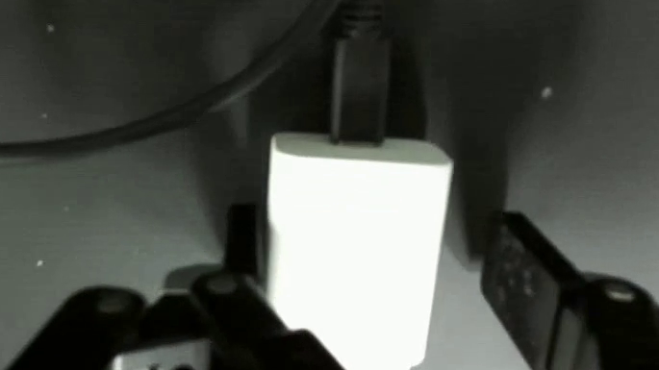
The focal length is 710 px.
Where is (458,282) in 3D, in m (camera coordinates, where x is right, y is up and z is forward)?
(0.032, -0.024, 0.183)

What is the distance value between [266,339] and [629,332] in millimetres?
55

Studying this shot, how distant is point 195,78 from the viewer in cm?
16.0

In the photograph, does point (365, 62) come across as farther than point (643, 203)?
No

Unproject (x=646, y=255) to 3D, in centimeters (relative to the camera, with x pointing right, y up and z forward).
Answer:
(7.8, -1.7, 18.5)

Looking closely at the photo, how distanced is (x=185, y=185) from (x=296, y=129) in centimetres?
3.0

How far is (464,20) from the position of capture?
16.3cm

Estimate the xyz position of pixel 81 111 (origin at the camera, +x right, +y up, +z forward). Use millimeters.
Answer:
(-58, 17, 160)

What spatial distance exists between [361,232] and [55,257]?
7.7 cm

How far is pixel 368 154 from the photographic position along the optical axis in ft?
0.504

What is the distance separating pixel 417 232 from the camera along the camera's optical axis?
0.155 m

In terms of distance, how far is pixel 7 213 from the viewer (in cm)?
16.6

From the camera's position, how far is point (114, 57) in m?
0.157

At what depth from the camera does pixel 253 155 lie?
167 millimetres

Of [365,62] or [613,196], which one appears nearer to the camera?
[365,62]

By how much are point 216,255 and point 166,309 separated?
0.053 metres

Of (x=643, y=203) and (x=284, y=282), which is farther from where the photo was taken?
(x=643, y=203)

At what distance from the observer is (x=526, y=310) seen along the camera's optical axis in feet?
0.484

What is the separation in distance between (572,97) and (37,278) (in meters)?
0.137

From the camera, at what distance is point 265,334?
0.107 metres

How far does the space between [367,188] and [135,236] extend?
0.199ft
